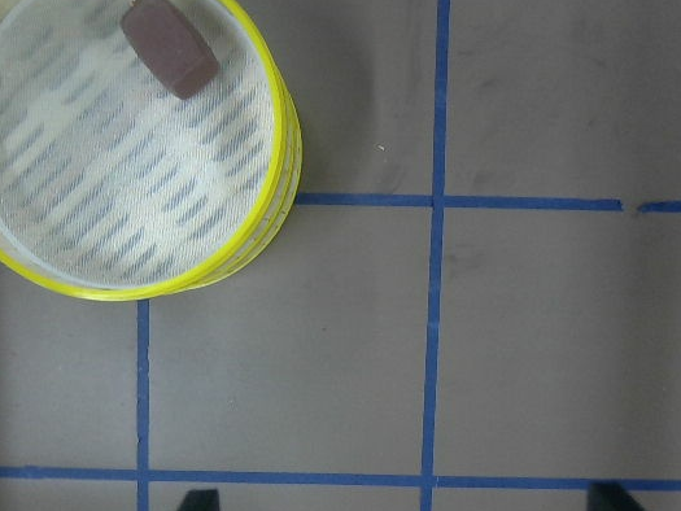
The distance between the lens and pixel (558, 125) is 19.2 in.
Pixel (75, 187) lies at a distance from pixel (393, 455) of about 12.8 in.
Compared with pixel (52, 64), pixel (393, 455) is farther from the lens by 3.7 in.
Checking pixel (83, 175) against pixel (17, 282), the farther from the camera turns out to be pixel (17, 282).
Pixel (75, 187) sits 16.4 in from the camera.
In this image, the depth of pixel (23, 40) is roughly 16.0 in.
